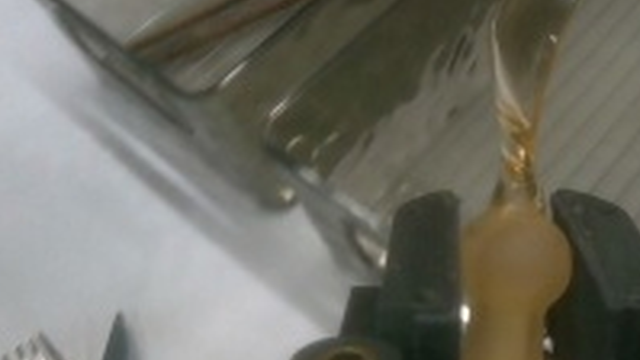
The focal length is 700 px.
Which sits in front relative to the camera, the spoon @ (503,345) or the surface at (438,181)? The spoon @ (503,345)
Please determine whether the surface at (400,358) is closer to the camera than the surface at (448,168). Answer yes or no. Yes
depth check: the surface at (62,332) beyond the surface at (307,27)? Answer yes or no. Yes
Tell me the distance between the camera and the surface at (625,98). Approx. 27.6 centimetres
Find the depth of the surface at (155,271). Approx. 30.0 centimetres
